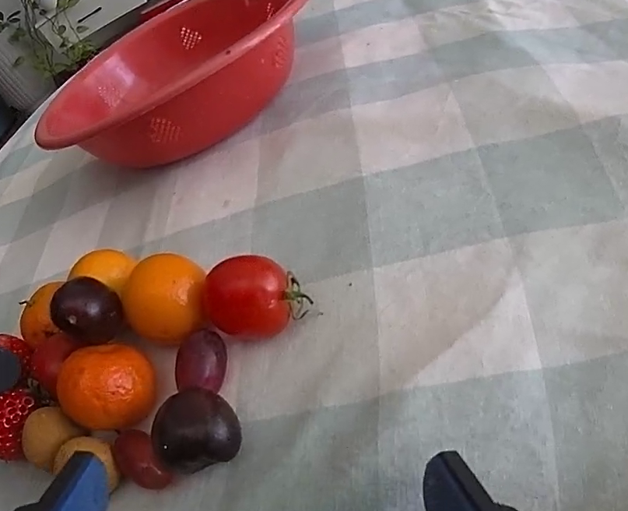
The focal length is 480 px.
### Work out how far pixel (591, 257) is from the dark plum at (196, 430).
14.8 cm

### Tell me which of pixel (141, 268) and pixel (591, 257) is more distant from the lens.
pixel (141, 268)

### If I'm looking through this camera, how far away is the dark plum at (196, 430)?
13.9 cm

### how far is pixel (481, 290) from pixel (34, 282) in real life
25.9 cm

